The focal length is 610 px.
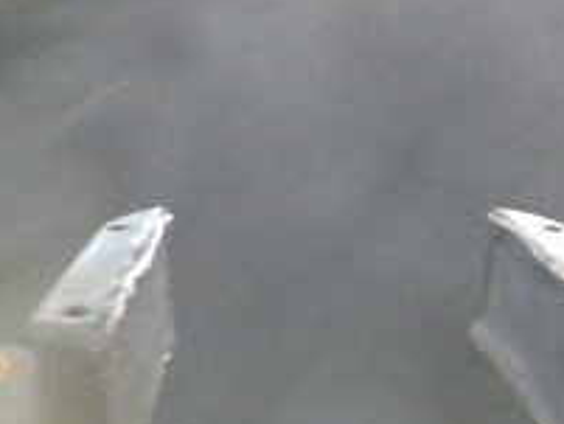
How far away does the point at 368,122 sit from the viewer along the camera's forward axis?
0.757 ft

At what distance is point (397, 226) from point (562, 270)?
127 millimetres

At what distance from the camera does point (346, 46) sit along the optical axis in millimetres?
249

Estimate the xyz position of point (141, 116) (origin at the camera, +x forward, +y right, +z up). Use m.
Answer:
(0.244, -0.056, 0.038)

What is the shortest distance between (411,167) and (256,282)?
6.9 centimetres

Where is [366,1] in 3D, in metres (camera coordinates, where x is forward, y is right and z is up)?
(0.256, 0.035, 0.088)

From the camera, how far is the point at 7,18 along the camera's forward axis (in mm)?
275

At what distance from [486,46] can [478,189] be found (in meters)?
0.06

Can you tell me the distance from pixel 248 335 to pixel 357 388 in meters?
0.04

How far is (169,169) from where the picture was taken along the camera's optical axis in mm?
231

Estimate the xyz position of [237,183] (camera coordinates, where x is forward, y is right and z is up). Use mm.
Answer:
(224, -16, 10)

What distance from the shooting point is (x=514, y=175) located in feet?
0.68

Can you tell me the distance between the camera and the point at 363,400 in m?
0.18

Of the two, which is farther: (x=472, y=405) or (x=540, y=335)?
(x=472, y=405)

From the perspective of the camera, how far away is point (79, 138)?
24.4 centimetres

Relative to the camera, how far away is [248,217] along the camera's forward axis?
21.6 cm

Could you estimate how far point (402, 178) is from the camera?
21.7 cm

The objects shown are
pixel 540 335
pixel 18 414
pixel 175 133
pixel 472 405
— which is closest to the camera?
pixel 18 414

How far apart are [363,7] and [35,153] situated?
5.80 inches

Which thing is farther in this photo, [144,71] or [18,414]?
[144,71]

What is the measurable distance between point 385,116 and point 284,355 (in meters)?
0.10

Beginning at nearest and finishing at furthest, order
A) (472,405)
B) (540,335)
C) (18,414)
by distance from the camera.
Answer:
(18,414) → (540,335) → (472,405)

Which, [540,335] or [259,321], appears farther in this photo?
[259,321]
